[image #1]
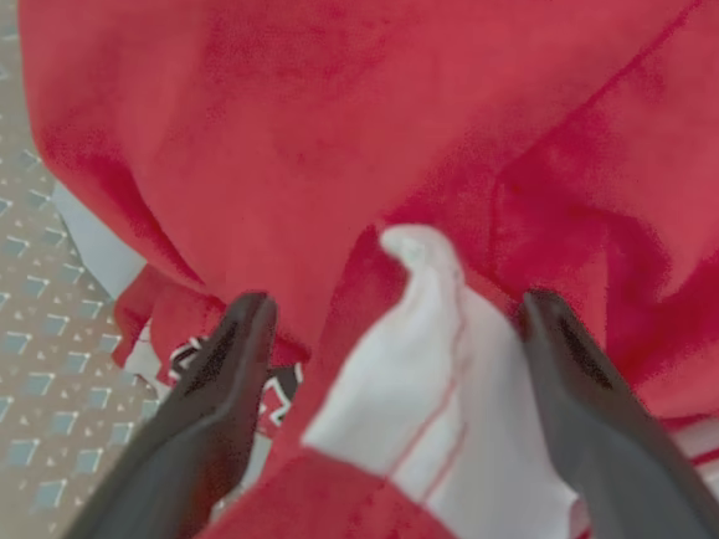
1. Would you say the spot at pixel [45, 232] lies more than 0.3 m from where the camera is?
nope
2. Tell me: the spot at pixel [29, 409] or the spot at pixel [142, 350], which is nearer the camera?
the spot at pixel [29, 409]
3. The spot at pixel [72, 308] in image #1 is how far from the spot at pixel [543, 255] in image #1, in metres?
0.152 m
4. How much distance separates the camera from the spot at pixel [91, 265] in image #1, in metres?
0.200 m
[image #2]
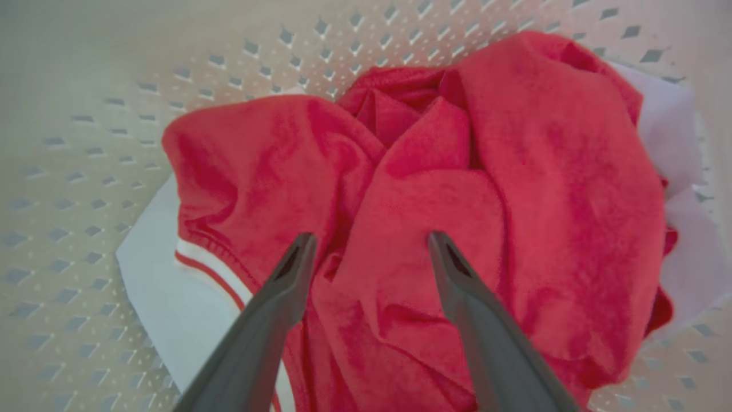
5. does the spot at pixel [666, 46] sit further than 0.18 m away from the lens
nope
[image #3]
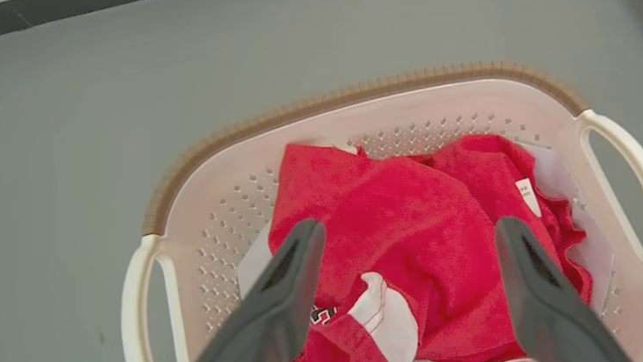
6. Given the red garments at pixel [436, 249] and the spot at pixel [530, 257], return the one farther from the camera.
the red garments at pixel [436, 249]
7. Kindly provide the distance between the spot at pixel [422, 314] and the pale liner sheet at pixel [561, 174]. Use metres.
0.153 m
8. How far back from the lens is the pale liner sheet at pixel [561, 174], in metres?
0.290 m
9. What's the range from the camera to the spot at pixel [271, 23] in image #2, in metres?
0.097 m
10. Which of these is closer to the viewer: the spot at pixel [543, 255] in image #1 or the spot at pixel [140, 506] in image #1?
the spot at pixel [140, 506] in image #1
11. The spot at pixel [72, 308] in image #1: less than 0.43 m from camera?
yep
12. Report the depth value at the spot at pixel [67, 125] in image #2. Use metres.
0.094 m
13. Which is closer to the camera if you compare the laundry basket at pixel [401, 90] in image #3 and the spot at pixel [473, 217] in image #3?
the spot at pixel [473, 217] in image #3
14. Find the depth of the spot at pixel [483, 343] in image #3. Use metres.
0.244 m
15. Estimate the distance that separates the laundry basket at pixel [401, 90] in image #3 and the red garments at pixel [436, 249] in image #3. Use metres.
0.114 m
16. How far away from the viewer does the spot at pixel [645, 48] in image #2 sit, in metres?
0.105 m
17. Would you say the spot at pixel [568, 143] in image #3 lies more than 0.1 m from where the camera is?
yep
